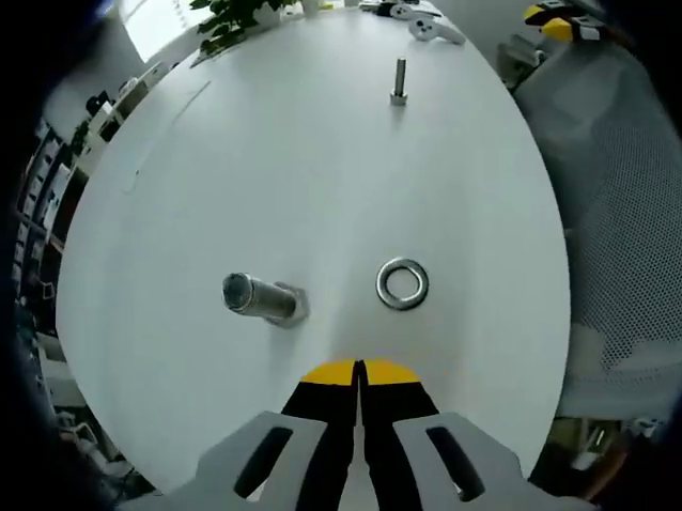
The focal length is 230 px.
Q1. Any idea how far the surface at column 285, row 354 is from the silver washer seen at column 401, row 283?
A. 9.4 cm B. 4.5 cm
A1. A

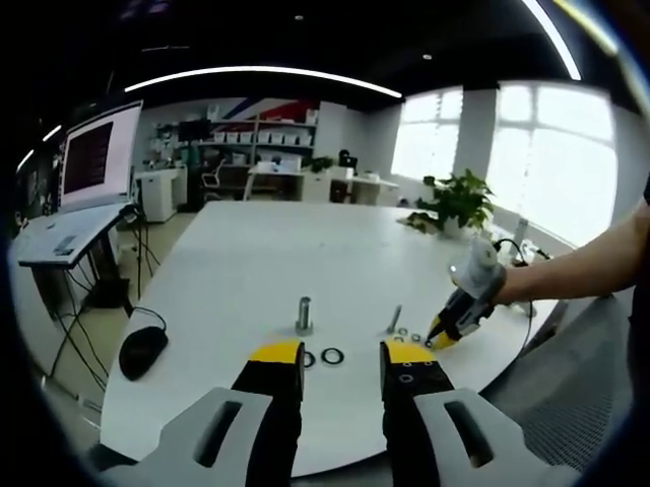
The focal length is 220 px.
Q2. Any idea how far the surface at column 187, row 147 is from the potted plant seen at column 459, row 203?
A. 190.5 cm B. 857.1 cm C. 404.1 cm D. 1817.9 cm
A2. C

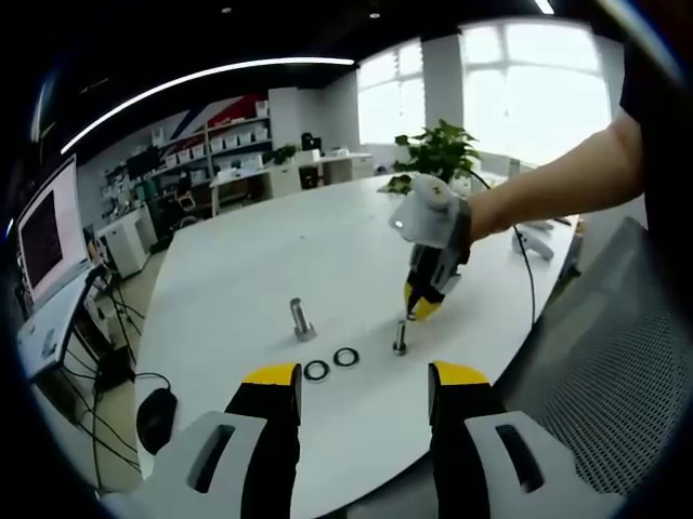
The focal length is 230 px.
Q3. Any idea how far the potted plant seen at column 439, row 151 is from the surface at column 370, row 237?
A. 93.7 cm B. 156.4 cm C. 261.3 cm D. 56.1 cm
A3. D

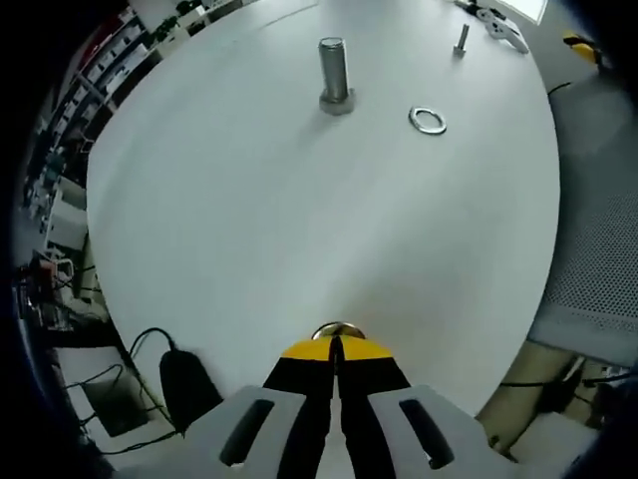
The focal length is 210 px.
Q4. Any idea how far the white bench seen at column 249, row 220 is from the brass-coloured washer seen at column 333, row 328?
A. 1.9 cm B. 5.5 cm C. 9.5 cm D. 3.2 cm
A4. C

